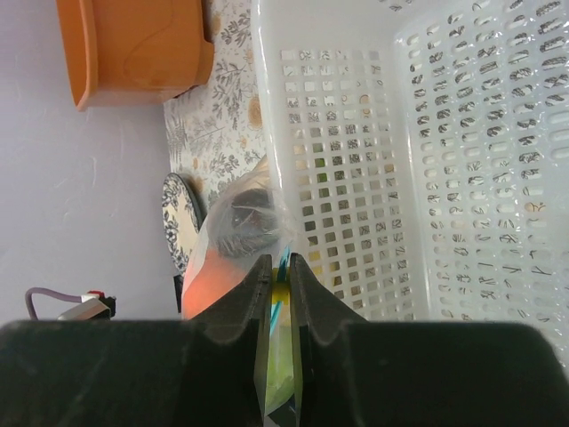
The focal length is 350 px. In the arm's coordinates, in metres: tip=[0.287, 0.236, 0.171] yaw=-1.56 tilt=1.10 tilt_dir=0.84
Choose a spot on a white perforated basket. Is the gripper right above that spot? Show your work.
White perforated basket: at (415, 116)
Where the gripper would land: (469, 216)
Error right in the image: about -0.047 m
Error up in the image: about 0.067 m
Image right, in the arm's axes = (cos(yaw), sin(yaw)) = (cos(-1.56), sin(-1.56)) = (0.011, -1.000)
Image up, in the arm's axes = (-sin(yaw), cos(yaw)) = (1.000, 0.011)
Move = error right * image right + error up * image up = -0.047 * (0.011, -1.000) + 0.067 * (1.000, 0.011) = (0.066, 0.048) m
Target = tip + move = (0.287, 0.236) + (0.066, 0.048) = (0.353, 0.284) m
Length of the move = sqrt(0.066^2 + 0.048^2) = 0.082 m
Lined up (within 0.02 m)? 0.082 >= 0.02, so no
